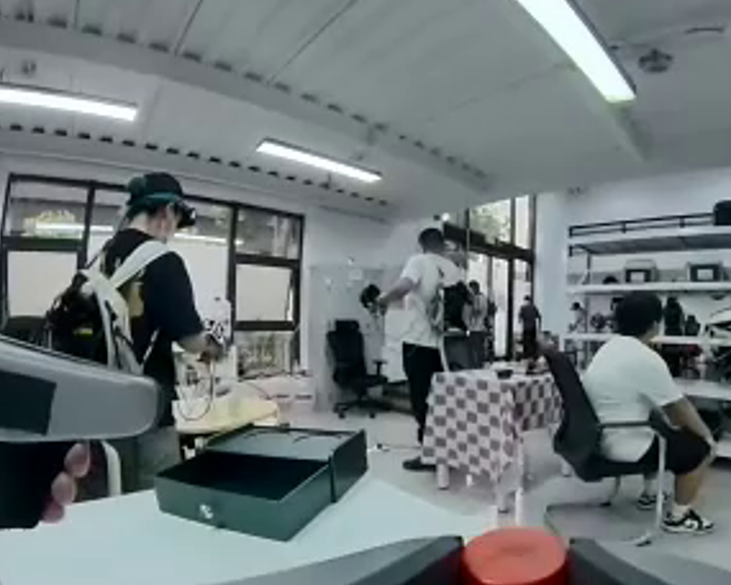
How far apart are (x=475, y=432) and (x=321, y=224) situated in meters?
3.998

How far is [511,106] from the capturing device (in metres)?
2.919

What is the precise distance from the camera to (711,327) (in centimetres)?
201.3

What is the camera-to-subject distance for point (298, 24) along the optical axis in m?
2.369

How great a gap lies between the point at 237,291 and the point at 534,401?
157.34 inches

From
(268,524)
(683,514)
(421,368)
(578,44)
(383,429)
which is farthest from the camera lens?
(383,429)

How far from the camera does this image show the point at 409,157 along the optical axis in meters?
3.848

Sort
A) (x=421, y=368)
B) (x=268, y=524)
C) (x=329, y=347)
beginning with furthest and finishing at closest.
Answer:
(x=329, y=347) > (x=421, y=368) > (x=268, y=524)

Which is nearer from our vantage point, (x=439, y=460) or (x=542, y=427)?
(x=542, y=427)

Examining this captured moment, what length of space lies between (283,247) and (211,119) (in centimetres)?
199.1

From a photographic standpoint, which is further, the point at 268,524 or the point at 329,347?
the point at 329,347

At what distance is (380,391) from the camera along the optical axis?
5.217 meters

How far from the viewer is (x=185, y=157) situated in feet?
14.653

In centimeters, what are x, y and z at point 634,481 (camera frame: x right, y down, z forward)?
(166.5, 121.9, 187.4)

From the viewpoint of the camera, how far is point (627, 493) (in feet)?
5.689

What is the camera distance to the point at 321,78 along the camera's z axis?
2.956m

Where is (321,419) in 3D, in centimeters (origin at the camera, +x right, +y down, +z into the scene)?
(-52.4, 136.6, 429.8)

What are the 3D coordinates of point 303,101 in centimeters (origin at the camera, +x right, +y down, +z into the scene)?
(-55.9, -153.5, 323.5)

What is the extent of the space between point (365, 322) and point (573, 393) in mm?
3818

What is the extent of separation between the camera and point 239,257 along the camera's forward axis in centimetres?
505.4

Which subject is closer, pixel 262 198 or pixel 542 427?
pixel 542 427

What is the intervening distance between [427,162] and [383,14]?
6.214 ft

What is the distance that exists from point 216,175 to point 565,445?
457.0 cm
